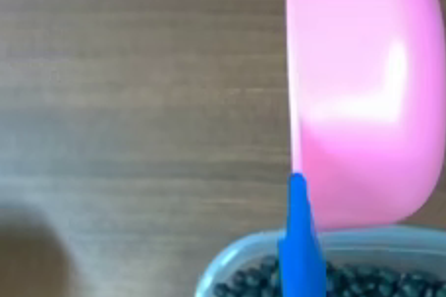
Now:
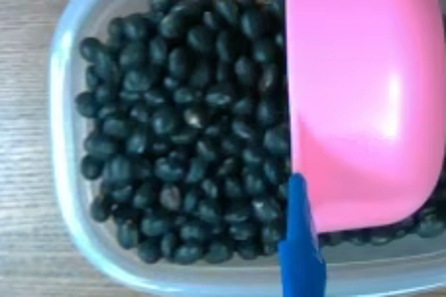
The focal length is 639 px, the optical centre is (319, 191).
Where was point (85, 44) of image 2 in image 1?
[218, 286]
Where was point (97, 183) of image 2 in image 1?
out of view
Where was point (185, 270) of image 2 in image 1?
out of view
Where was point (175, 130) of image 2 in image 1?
out of view
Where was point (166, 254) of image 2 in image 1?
out of view
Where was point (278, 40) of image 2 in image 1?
[346, 294]
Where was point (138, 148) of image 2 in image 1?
out of view
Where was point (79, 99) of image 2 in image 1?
out of view
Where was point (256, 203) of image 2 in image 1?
out of view
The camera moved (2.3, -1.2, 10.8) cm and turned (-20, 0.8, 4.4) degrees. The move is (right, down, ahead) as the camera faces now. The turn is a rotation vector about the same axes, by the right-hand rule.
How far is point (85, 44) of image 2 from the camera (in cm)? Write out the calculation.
Same point in image 1: (218, 286)
Lens distortion: small
With the camera's turn undone = (218, 286) rotated by (20, -0.8, -4.4) degrees = (207, 69)
Disparity in x = 207 - 85 = 122 px
Pixels from centre = 207 - 319 = -112 px
Depth = (focal length · move right - pixels from centre · move ahead) / disparity = (639 · 2.3 - (-112) · 10.8) / 122 = (1469.7 - (-1209.6)) / 122 = 2679.3 / 122 = 22.0 cm
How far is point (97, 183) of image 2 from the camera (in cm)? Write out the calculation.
Same point in image 1: out of view, so can't triangulate
Depth by eye ≈ 21.8 cm
